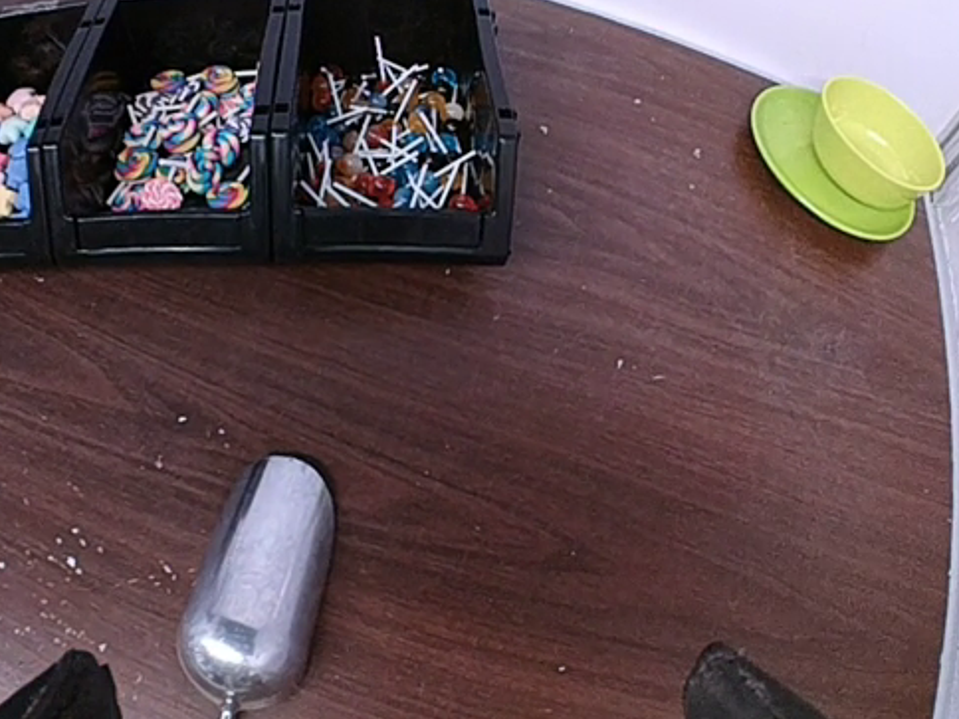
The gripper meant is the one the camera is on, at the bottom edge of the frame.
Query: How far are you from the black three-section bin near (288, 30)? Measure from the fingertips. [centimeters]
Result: About 34.6cm from the black three-section bin near (288, 30).
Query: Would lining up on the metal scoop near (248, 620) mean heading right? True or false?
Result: False
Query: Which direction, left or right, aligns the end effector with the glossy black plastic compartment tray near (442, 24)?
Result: Right, as far as I can tell.
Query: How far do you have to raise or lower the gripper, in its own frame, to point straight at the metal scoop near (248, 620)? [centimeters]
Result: Move 11.8cm down.
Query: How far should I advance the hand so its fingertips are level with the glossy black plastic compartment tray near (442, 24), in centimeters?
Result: Still 37.9cm.
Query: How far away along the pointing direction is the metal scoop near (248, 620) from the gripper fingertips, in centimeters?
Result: Still 12.2cm.
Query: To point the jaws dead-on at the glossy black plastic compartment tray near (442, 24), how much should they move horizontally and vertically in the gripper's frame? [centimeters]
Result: The gripper should go 3.1cm right and 11.1cm up.
